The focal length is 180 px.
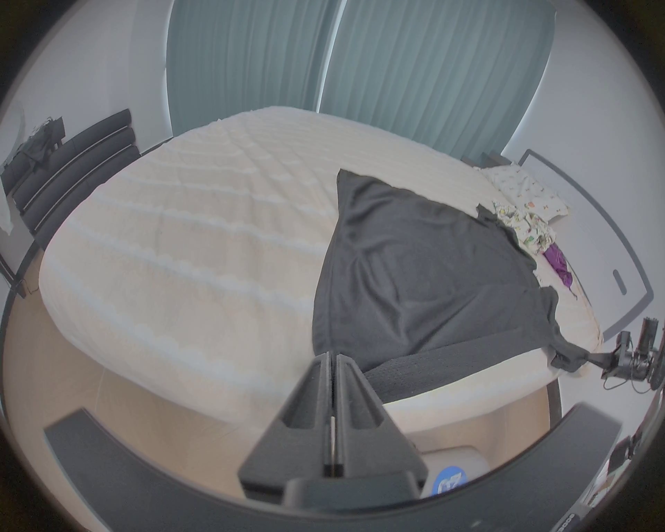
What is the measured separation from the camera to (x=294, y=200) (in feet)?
0.881

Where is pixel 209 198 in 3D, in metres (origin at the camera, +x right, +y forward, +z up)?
(-0.186, 0.231, 0.102)

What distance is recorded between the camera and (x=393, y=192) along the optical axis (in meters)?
0.342

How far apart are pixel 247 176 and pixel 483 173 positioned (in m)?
1.677

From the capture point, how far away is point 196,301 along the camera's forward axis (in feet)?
0.465

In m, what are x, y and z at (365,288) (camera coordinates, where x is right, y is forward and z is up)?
(0.035, 0.185, -0.023)

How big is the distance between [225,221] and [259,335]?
0.156 metres

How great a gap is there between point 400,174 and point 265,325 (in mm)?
509

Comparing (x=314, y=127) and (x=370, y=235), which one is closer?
(x=370, y=235)

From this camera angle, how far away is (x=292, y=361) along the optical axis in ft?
0.439

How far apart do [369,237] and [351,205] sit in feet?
0.211

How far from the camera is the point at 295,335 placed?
0.147 meters

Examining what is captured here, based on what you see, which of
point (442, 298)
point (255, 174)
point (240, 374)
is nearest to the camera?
point (240, 374)

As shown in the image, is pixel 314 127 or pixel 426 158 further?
pixel 426 158

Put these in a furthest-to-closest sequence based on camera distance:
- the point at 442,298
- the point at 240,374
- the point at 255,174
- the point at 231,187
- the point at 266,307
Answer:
the point at 255,174
the point at 231,187
the point at 442,298
the point at 266,307
the point at 240,374

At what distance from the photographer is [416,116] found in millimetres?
1144

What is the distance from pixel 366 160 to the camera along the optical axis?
18.34 inches

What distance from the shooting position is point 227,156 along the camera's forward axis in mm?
330

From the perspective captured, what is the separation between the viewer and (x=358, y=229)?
0.781 ft

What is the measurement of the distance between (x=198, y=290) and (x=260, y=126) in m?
0.669

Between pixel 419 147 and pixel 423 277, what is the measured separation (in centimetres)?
116.2

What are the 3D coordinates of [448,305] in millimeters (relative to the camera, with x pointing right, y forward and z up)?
(146, 198, -49)
